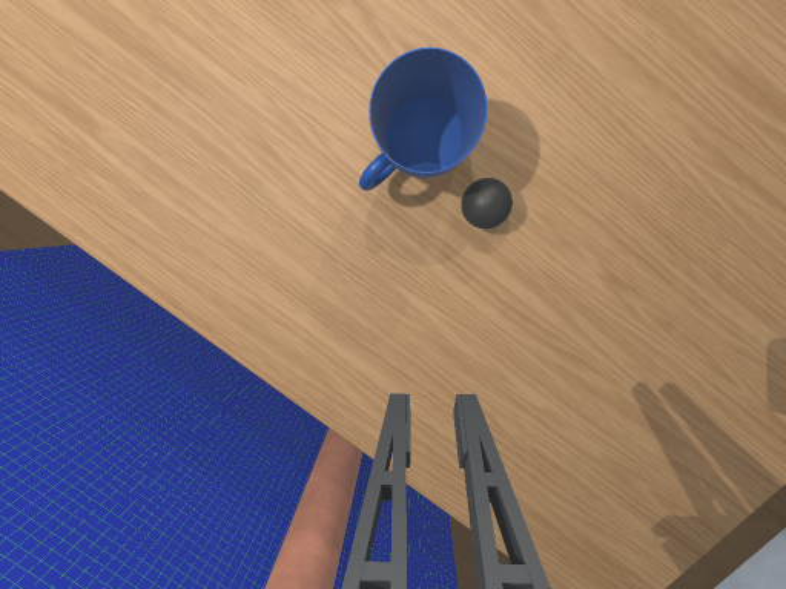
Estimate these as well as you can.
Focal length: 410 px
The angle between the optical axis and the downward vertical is 11 degrees.
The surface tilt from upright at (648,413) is 90 degrees.
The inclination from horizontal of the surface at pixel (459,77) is 89 degrees.
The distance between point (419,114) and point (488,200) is 10.1 cm.
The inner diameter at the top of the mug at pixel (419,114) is 7.6 cm.
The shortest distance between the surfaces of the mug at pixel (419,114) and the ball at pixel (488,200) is 2.0 cm.
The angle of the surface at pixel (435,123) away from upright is 90 degrees.
